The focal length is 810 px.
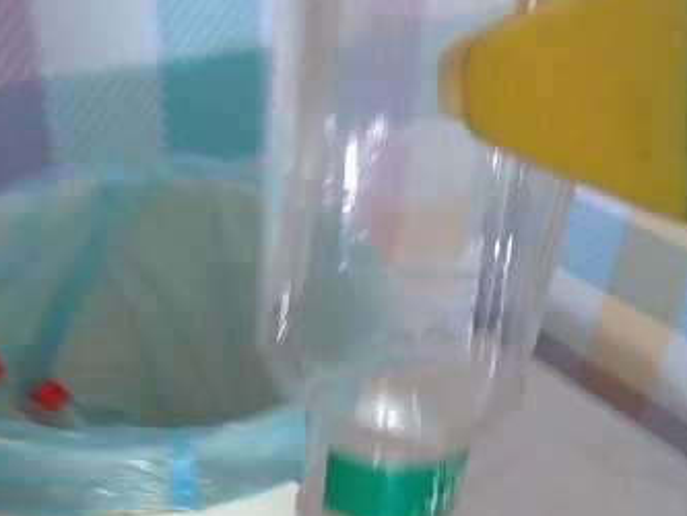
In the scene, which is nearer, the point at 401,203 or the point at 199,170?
the point at 401,203

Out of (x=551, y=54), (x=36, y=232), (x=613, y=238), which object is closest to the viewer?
(x=551, y=54)

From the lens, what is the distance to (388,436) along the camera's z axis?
155 millimetres

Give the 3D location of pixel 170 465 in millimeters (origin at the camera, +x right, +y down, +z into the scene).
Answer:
(-67, 80, 304)

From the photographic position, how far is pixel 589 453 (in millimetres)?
767

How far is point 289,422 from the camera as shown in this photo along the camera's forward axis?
0.330 meters

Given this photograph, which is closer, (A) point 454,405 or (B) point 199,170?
(A) point 454,405

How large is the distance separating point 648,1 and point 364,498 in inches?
4.38

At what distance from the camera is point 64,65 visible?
0.566 m

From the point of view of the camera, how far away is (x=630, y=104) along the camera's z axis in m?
0.111

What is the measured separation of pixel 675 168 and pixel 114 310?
48.2cm

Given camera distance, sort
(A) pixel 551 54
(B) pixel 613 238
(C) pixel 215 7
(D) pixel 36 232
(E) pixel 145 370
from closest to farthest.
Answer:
(A) pixel 551 54, (D) pixel 36 232, (E) pixel 145 370, (C) pixel 215 7, (B) pixel 613 238

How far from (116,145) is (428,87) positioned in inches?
20.47

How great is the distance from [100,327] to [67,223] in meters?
0.078

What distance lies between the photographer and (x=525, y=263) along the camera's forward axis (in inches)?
5.51

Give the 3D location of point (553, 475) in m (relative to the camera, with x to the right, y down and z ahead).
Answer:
(0.195, 0.202, 0.737)

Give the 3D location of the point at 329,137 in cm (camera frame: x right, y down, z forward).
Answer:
(-0.2, -2.0, 13.7)

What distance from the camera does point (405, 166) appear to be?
135 mm

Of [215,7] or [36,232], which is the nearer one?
[36,232]

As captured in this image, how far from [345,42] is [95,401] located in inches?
18.95

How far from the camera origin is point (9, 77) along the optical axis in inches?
21.52

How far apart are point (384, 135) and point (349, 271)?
0.081ft

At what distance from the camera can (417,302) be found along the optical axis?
0.143m
